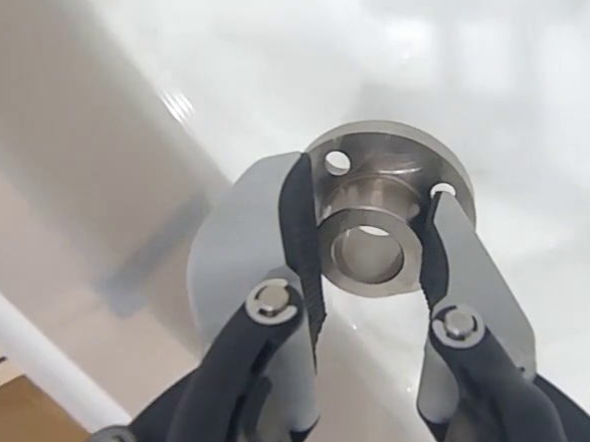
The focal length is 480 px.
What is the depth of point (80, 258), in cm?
13.7
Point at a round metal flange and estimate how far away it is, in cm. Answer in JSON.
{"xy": [378, 176], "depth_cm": 13.1}
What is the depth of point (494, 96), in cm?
16.0
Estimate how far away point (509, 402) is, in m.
0.074
